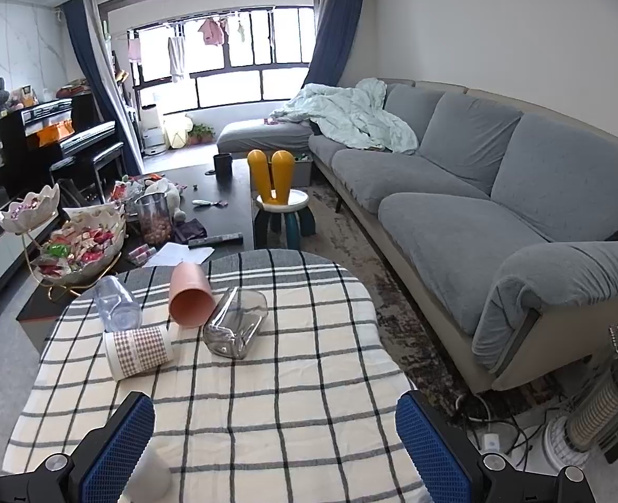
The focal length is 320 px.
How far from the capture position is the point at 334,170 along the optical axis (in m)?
1.795

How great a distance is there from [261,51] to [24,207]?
174.14 inches

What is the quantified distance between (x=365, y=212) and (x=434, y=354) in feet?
2.347

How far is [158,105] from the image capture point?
13.262ft

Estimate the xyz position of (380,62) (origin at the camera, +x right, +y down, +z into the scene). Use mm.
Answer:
(780, -2001, 2920)

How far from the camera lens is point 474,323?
70.1 cm

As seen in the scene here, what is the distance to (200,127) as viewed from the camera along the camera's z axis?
14.313 ft

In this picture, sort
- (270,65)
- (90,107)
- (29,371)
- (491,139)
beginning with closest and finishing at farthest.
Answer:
(29,371)
(491,139)
(90,107)
(270,65)

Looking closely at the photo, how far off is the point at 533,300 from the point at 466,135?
131.7 cm

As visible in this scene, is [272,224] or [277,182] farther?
[272,224]

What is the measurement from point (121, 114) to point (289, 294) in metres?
3.355

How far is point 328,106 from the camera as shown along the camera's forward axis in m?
2.422

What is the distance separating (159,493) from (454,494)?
0.324 m

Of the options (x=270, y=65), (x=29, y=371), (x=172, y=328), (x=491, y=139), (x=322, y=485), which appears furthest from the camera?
(x=270, y=65)

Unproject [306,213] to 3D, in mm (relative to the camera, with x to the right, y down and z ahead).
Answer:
(-9, -199, 1687)

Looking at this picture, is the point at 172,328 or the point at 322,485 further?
the point at 172,328

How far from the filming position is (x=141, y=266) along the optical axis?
78.0 centimetres

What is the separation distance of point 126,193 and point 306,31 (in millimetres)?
4200

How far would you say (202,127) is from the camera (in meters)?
4.372

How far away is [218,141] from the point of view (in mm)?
2480

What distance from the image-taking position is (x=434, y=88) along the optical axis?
207.8cm

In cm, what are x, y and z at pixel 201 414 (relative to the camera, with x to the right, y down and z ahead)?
(-12.9, 19.4, 33.9)

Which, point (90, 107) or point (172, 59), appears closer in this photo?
point (90, 107)
